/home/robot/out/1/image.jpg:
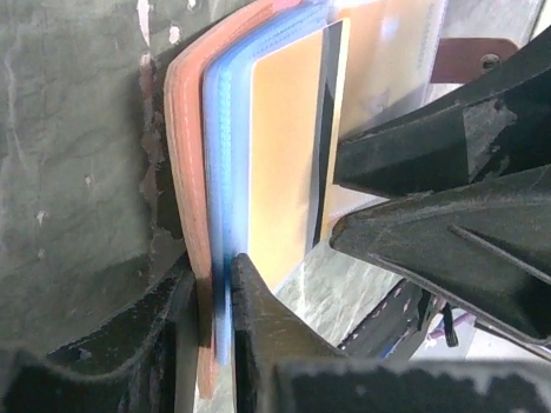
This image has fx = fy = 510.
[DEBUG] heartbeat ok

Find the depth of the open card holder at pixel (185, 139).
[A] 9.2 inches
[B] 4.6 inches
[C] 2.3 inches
[B] 4.6 inches

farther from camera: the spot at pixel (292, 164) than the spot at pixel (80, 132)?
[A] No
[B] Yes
[B] Yes

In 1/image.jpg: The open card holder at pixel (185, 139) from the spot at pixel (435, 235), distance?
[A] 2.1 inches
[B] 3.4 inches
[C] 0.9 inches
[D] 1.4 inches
[B] 3.4 inches

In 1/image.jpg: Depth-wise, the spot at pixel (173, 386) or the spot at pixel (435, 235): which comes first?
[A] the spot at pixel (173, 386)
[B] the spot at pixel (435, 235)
[A] the spot at pixel (173, 386)

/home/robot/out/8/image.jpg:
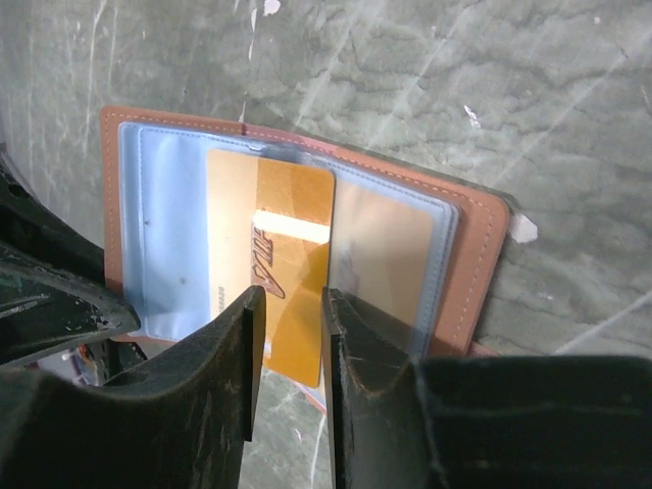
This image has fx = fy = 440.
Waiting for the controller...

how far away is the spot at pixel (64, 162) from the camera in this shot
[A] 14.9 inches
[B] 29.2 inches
[A] 14.9 inches

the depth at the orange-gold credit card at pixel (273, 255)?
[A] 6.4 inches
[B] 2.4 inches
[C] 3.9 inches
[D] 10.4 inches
[A] 6.4 inches

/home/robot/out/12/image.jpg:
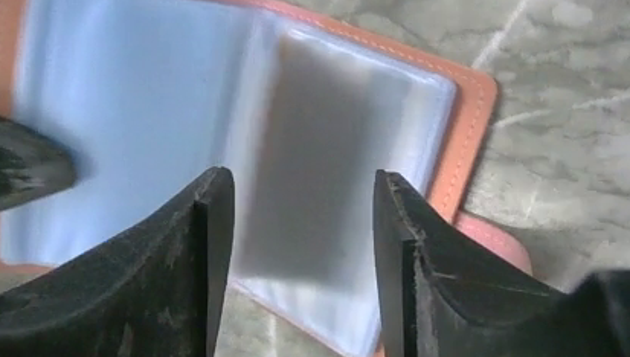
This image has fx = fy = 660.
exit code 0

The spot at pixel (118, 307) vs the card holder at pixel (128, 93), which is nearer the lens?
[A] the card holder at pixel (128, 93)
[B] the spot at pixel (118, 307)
[B] the spot at pixel (118, 307)

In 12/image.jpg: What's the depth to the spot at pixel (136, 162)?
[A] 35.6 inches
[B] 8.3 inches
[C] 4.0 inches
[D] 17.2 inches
[B] 8.3 inches

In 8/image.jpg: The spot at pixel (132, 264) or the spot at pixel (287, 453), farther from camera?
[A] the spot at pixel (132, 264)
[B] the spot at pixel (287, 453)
[B] the spot at pixel (287, 453)

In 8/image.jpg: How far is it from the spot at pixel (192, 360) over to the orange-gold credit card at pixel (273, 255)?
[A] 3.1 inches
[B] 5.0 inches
[A] 3.1 inches

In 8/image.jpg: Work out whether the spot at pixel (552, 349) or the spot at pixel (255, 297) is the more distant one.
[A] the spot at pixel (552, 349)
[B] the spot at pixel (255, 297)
[B] the spot at pixel (255, 297)

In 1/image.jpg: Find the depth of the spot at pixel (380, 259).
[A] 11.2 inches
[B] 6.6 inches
[B] 6.6 inches

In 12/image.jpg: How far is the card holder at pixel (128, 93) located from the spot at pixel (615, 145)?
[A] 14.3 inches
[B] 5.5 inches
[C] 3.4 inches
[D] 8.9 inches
[B] 5.5 inches

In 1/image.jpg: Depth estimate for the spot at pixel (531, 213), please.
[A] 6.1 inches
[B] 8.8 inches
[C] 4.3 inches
[A] 6.1 inches

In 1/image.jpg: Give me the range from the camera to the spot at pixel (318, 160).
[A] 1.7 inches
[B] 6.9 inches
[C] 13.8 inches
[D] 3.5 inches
[B] 6.9 inches

